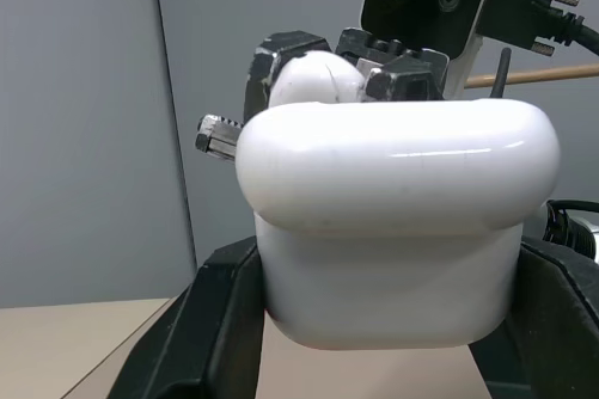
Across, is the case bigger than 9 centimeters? no
